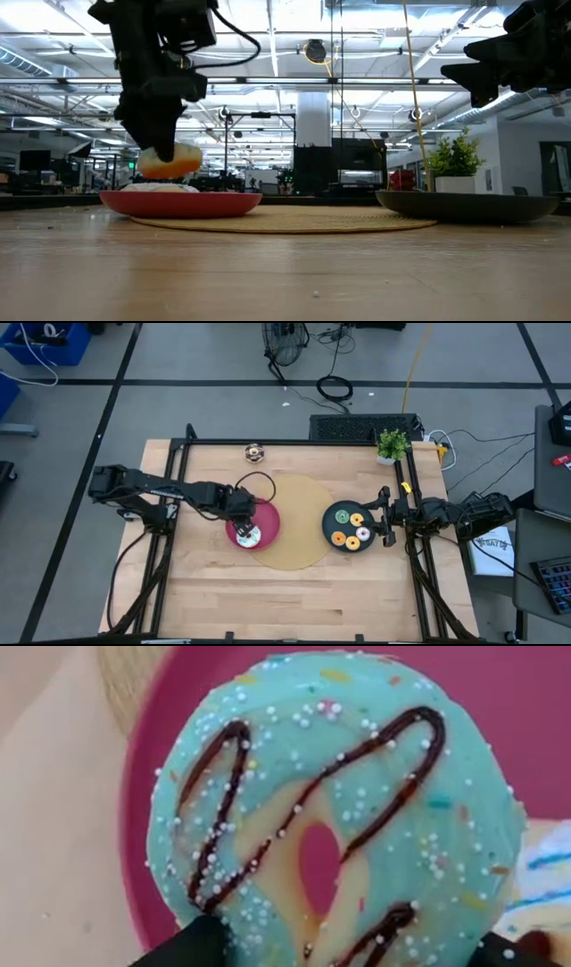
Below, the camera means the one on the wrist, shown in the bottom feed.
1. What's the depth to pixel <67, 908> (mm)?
About 179 mm.
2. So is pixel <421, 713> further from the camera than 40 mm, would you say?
Yes.
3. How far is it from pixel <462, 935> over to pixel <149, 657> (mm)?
About 147 mm.
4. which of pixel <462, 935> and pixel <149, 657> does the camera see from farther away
Pixel <149, 657>.
